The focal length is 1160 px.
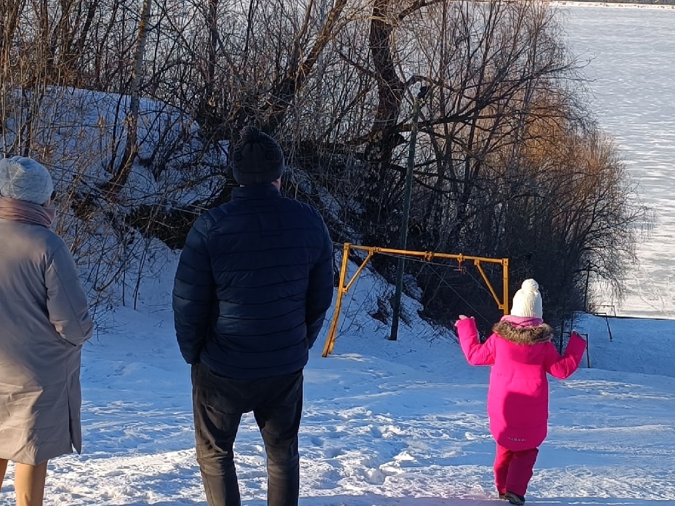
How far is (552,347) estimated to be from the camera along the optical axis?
20.0ft

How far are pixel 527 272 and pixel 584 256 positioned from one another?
3702mm

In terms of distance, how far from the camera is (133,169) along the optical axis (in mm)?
18373

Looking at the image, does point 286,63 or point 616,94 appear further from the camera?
point 616,94

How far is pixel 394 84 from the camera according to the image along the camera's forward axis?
71.4ft

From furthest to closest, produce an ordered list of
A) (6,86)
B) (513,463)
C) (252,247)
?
1. (6,86)
2. (513,463)
3. (252,247)

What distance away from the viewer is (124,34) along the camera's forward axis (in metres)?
18.4

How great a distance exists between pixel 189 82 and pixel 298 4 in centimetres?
260

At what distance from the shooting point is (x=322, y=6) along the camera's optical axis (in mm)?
20035

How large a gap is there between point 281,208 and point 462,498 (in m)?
2.34

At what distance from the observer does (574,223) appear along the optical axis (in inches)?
1151

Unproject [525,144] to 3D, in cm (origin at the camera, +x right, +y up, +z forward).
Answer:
(437, 252, 2651)

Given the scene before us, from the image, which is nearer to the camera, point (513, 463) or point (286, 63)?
point (513, 463)

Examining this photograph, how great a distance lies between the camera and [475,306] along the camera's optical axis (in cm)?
2326

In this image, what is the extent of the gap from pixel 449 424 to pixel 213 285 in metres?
3.90

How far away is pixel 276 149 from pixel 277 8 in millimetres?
15944

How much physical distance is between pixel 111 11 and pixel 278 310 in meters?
14.4

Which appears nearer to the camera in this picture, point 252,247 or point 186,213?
point 252,247

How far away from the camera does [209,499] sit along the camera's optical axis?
470 centimetres

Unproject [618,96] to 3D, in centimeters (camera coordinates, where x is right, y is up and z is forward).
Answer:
(1599, 893, 6457)

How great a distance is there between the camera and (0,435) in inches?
183

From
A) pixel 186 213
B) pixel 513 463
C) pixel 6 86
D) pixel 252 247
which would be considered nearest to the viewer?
pixel 252 247

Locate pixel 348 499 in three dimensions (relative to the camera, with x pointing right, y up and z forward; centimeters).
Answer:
(6, -125, 589)
